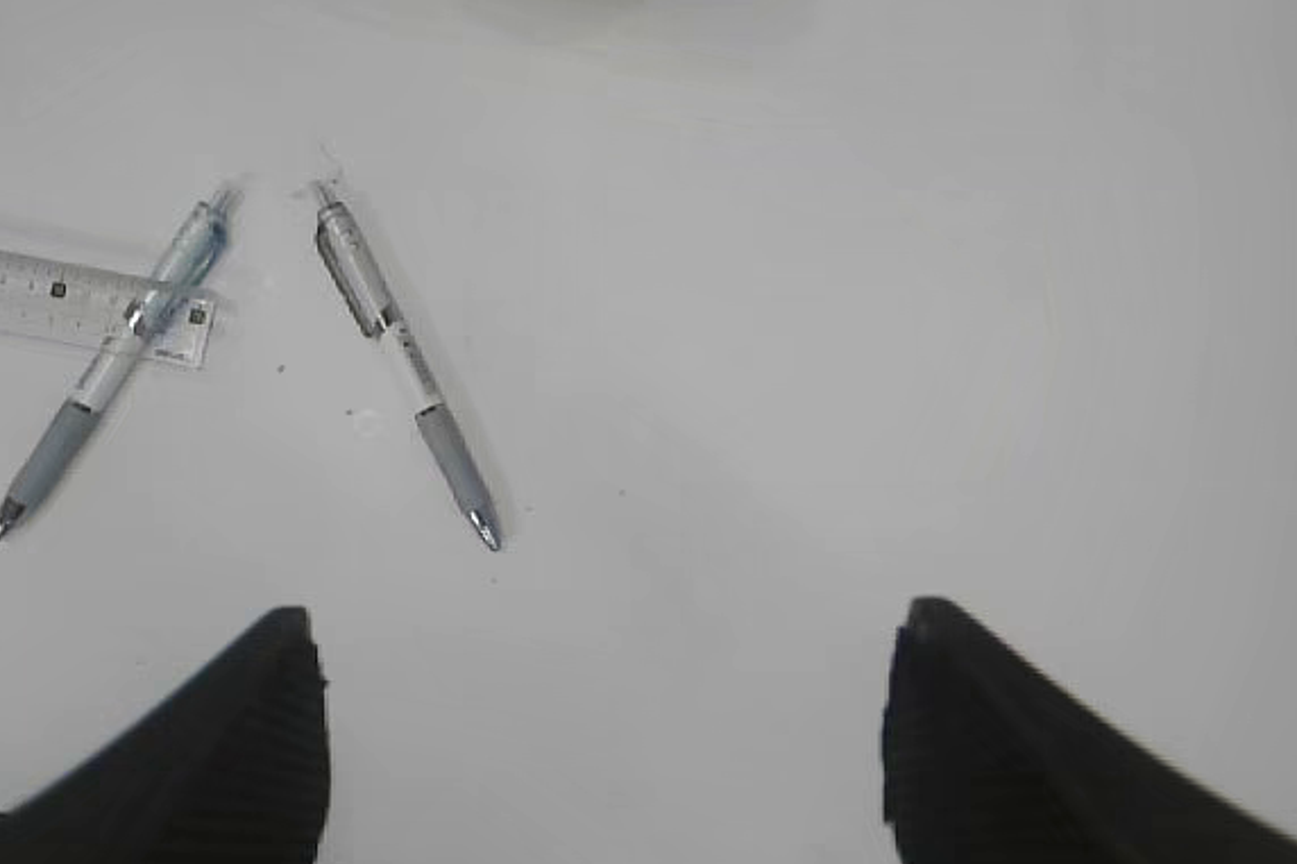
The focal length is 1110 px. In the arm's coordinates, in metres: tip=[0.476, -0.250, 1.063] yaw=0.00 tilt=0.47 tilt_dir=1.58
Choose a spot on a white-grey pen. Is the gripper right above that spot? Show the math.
White-grey pen: at (407, 366)
Where the gripper would land: (593, 507)
Gap right in the image ≈ -0.066 m
Gap up in the image ≈ 0.052 m
Image right, in the arm's axes = (cos(yaw), sin(yaw)) = (cos(0.00), sin(0.00)) = (1.000, 0.000)
Image up, in the arm's axes = (-sin(yaw), cos(yaw)) = (0.000, 1.000)
Move = gap right × image right + gap up × image up = -0.066 × (1.000, 0.000) + 0.052 × (0.000, 1.000) = (-0.066, 0.052) m
New position = tip + move = (0.476, -0.250) + (-0.066, 0.052) = (0.410, -0.198) m
Distance to move = √((-0.066)² + 0.052²) = 0.084 m
Lined up (within 0.02 m)? 0.084 ≥ 0.02, so no
